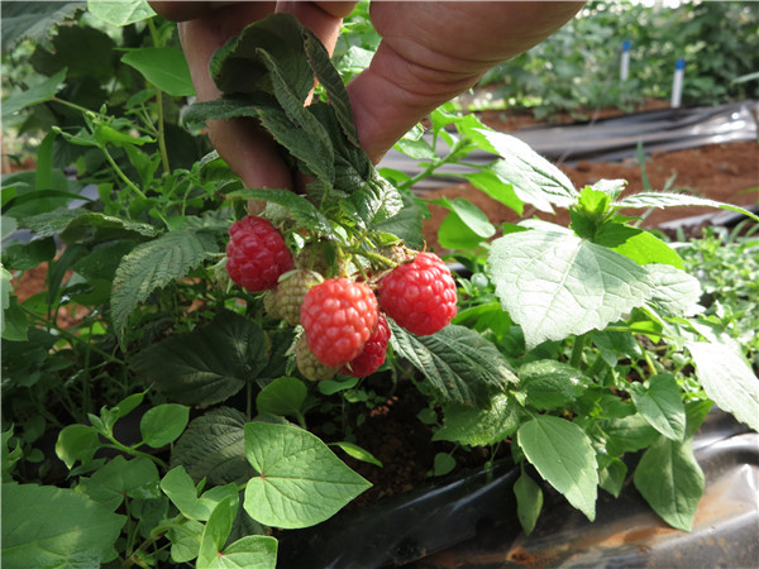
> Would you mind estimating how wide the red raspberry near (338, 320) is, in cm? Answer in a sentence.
A grasp on the red raspberry near (338, 320) requires a jaw opening of about 2.1 cm.
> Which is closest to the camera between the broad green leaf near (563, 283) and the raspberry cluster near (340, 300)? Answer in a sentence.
Between the broad green leaf near (563, 283) and the raspberry cluster near (340, 300), the one more in the foreground is the raspberry cluster.
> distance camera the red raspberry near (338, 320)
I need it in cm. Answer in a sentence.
The red raspberry near (338, 320) lies at roughly 25.1 cm from the camera.
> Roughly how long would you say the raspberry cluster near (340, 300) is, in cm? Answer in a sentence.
In real life, the raspberry cluster near (340, 300) is about 6.4 cm long.
